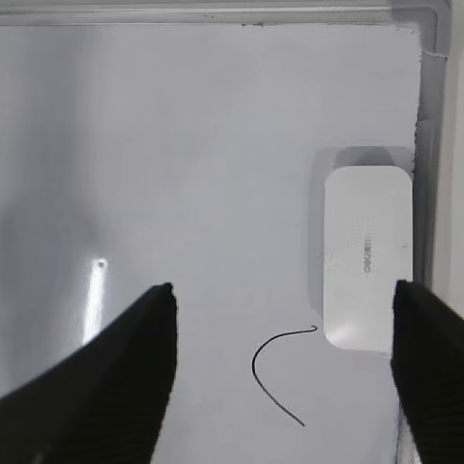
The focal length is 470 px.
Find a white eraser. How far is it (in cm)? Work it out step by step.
Position in the image: (368, 198)
Endpoints: (367, 350), (369, 166)
Span in the image = √((369 − 367)² + (350 − 166)²) = 184 px
Real span ≈ 13.0 cm
Depth = focal length × real span ÷ span in the image = 470 × 13.0 ÷ 184 = 33.2 cm
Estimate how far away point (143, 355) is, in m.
0.095
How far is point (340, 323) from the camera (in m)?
0.342
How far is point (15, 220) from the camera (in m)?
0.418
